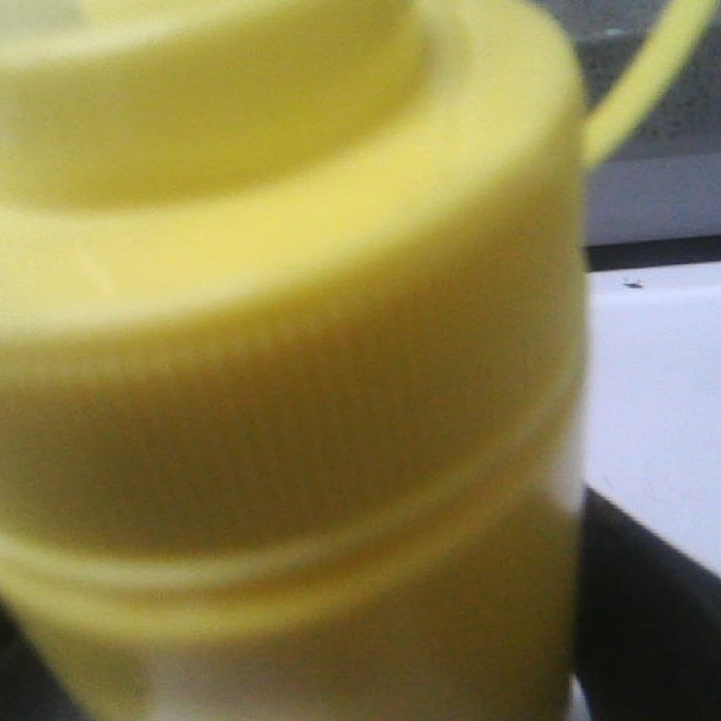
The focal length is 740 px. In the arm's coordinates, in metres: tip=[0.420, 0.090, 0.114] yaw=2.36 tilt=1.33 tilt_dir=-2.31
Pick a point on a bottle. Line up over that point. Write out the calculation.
Bottle: at (241, 377)
Going straight down, the gripper lands at: (347, 602)
Error right in the picture ≈ -0.028 m
Error up in the picture ≈ 0.085 m
Picture right, in the arm's axes = (cos(yaw), sin(yaw)) = (cos(2.36), sin(2.36)) = (-0.710, 0.704)
Picture up, in the arm's axes = (-sin(yaw), cos(yaw)) = (-0.704, -0.710)
Move = error right × picture right + error up × picture up = -0.028 × (-0.710, 0.704) + 0.085 × (-0.704, -0.710) = (-0.040, -0.080) m
Target = tip + move = (0.420, 0.090) + (-0.040, -0.080) = (0.380, 0.010) m
Length of the move = √((-0.040)² + (-0.080)²) = 0.089 m
Lined up to begin with (within 0.02 m)? 0.089 ≥ 0.02, so no
